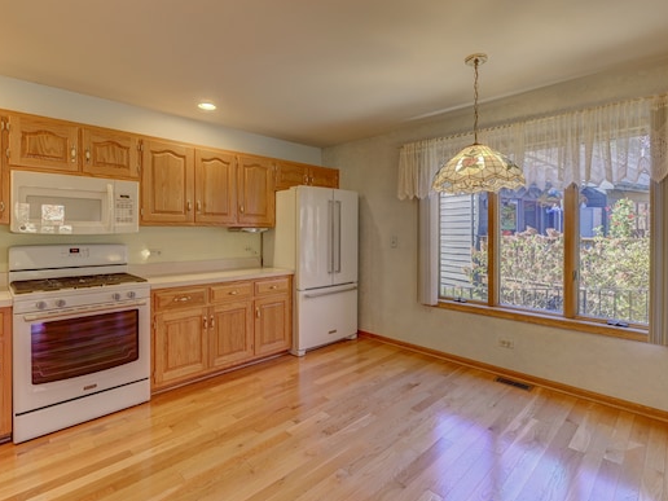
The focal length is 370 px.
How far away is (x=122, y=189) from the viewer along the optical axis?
3025 mm

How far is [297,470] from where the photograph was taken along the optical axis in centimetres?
210

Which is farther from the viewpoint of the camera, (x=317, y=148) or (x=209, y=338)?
(x=317, y=148)

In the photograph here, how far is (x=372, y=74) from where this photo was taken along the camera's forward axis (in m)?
2.71

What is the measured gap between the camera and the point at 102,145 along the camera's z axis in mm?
2955

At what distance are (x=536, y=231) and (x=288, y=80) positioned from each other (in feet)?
8.21

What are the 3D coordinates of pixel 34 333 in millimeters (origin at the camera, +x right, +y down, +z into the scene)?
(-1953, 540, 2385)

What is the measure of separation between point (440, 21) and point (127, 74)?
85.6 inches

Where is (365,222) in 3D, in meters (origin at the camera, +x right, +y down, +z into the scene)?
(0.39, -0.36, 4.65)

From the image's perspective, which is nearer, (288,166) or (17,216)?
(17,216)

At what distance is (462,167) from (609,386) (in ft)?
7.23

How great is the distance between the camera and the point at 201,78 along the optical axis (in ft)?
8.99

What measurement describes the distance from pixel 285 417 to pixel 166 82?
267 centimetres

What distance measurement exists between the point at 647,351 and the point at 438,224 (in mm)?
2010

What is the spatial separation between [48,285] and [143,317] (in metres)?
0.66

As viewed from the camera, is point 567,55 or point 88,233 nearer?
point 567,55

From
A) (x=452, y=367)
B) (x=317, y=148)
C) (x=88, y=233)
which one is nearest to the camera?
(x=88, y=233)

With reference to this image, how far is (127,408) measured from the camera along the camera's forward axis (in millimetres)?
2800

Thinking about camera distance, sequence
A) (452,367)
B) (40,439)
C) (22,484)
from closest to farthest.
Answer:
(22,484), (40,439), (452,367)

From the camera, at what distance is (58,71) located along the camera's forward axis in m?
2.59

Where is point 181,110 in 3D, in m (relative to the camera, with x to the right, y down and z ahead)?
(-1.43, -1.31, 3.45)

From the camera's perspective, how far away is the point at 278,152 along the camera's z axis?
4.52 m

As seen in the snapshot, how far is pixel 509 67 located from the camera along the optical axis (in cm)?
261
